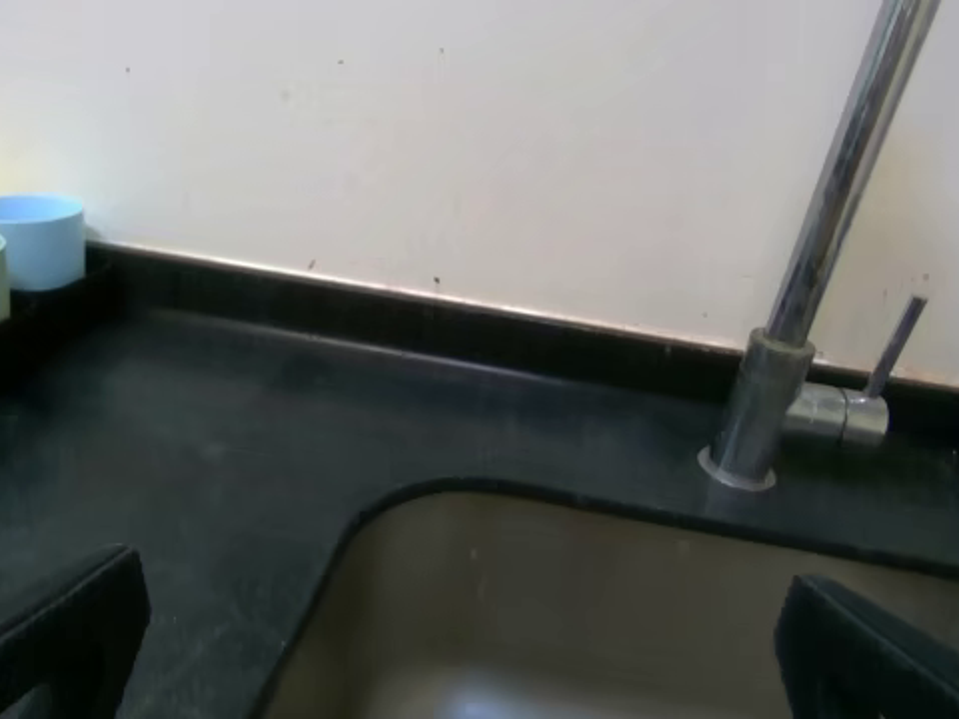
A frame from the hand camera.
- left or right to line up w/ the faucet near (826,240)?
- Right
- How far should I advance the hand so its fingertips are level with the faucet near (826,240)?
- Approx. 0.264 m
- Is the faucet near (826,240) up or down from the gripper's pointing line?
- Down
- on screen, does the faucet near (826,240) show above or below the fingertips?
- Above
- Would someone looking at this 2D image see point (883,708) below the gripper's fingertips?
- Yes
